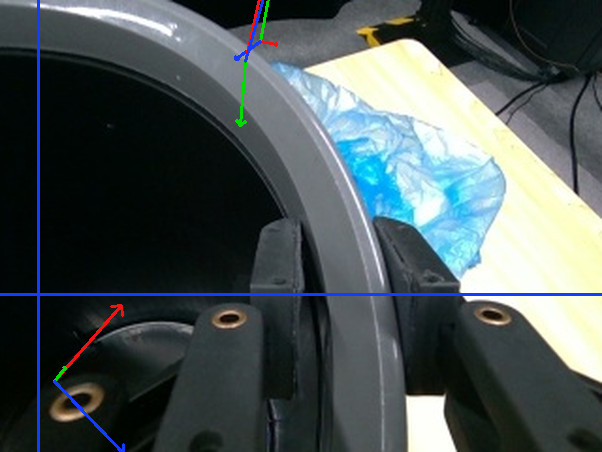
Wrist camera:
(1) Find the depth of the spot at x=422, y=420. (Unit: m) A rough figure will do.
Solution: 0.33
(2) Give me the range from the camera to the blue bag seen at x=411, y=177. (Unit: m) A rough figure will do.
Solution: 0.41
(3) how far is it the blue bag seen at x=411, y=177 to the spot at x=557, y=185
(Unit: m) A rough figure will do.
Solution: 0.19
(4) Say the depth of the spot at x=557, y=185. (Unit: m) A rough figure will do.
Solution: 0.46
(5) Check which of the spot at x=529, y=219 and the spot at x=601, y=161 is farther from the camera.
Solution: spot at x=601, y=161
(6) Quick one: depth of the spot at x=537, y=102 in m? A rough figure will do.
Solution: 1.50
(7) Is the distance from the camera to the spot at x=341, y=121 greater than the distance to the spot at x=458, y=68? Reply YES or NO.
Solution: NO.
